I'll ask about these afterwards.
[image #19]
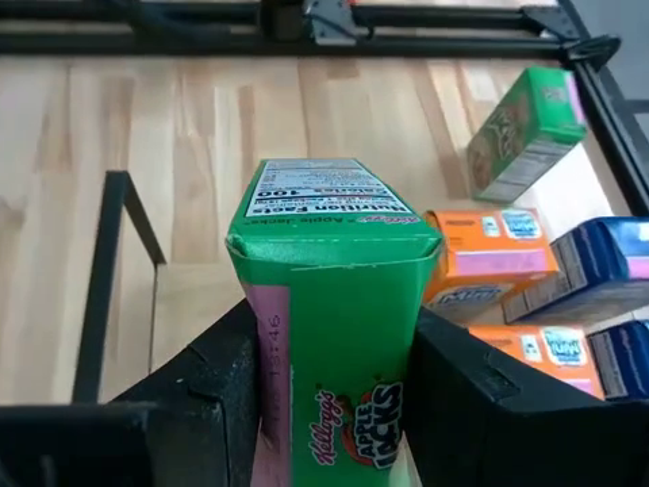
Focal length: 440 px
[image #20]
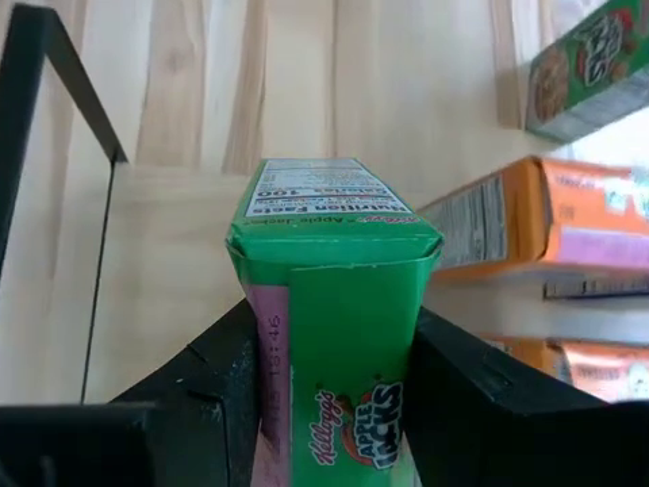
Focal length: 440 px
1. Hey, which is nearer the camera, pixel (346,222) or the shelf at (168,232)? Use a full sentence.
Comparing pixel (346,222) and the shelf at (168,232), the smaller distance from the camera belongs to pixel (346,222).
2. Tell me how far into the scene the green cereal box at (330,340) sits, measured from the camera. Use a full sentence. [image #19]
Looking through the camera, the green cereal box at (330,340) is about 8.1 centimetres away.
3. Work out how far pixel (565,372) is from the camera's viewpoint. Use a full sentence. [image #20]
The range from the camera to pixel (565,372) is 15.9 centimetres.
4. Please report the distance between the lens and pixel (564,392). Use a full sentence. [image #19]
Pixel (564,392) is at a depth of 6.3 centimetres.
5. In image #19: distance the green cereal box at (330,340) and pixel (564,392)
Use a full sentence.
The segment joining the green cereal box at (330,340) and pixel (564,392) has a length of 3.7 centimetres.
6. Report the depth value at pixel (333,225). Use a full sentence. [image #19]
The camera is separated from pixel (333,225) by 8.3 centimetres.
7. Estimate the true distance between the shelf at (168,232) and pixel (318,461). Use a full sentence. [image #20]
In the real scene, the shelf at (168,232) and pixel (318,461) are separated by 18.8 centimetres, point to point.
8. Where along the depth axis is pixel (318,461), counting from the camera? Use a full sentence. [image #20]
The distance between the lens and pixel (318,461) is 8.9 centimetres.
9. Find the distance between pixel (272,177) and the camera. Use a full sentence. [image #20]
Pixel (272,177) sits 11.6 centimetres from the camera.
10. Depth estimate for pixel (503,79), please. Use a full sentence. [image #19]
The z-distance from the camera to pixel (503,79) is 56.3 centimetres.
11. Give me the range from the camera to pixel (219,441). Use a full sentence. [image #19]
From where the picture was taken, pixel (219,441) is about 5.9 centimetres away.
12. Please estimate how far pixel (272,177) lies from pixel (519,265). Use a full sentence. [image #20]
Measured in 3D, the distance from pixel (272,177) to pixel (519,265) is 11.5 centimetres.
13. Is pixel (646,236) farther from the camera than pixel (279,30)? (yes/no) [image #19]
no
